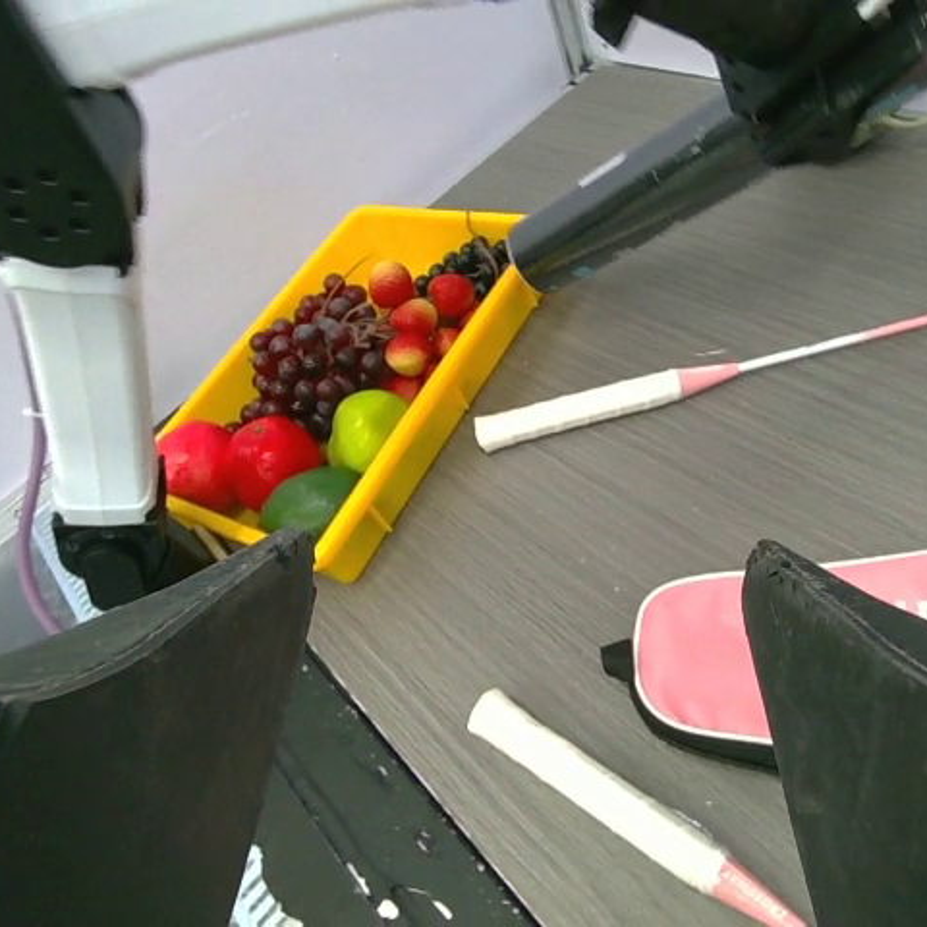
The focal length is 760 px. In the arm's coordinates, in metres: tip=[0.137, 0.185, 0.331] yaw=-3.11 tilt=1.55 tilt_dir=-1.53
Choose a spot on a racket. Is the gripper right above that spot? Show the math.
Racket: pixel (665, 839)
Spot straight below the gripper: (727, 862)
Gap right in the picture ≈ -0.030 m
Gap up in the picture ≈ 0.013 m
Picture right, in the arm's axes = (cos(yaw), sin(yaw)) = (cos(-3.11), sin(-3.11)) = (-1.000, -0.032)
Picture up, in the arm's axes = (-sin(yaw), cos(yaw)) = (0.032, -1.000)
Move = gap right × picture right + gap up × picture up = -0.030 × (-1.000, -0.032) + 0.013 × (0.032, -1.000) = (0.030, -0.012) m
New position = tip + move = (0.137, 0.185) + (0.030, -0.012) = (0.167, 0.173) m
Length of the move = √(0.030² + (-0.012)²) = 0.032 m
Lined up (within 0.02 m)? 0.032 ≥ 0.02, so no
